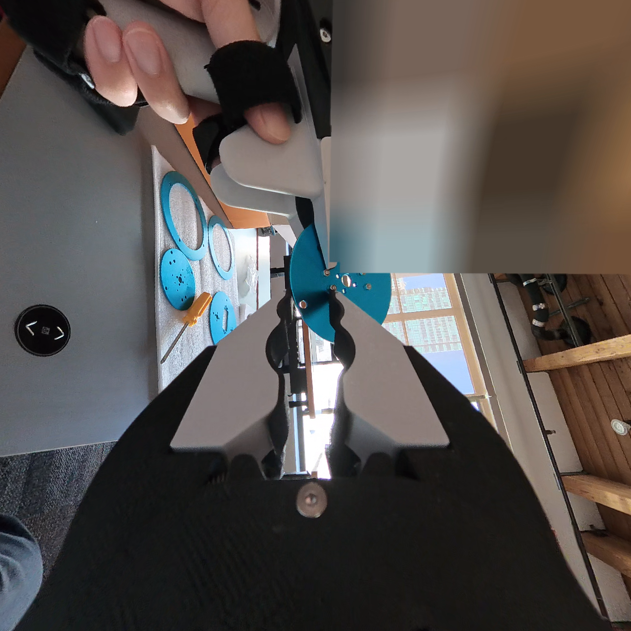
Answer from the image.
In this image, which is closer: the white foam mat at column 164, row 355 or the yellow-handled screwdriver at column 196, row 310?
The white foam mat is the nearer one.

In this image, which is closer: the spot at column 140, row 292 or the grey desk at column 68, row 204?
The grey desk at column 68, row 204 is the nearer one.

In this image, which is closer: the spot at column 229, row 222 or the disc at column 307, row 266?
The disc at column 307, row 266 is the nearer one.

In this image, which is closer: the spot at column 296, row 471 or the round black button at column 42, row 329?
The round black button at column 42, row 329 is the nearer one.

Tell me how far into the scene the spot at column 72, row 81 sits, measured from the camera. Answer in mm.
Its depth is about 111 mm.

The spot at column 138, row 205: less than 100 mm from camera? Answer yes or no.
no

